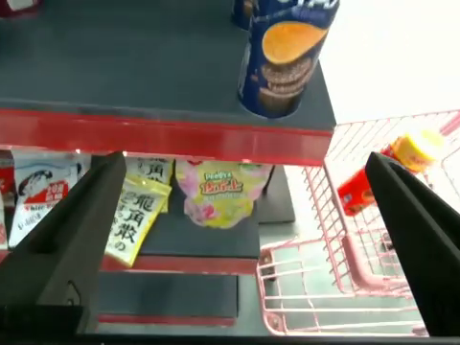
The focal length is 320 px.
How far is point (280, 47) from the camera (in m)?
0.233
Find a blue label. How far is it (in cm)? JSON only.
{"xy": [290, 22], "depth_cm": 21.8}
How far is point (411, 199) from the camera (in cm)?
9.2
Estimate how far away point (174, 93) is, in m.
0.302
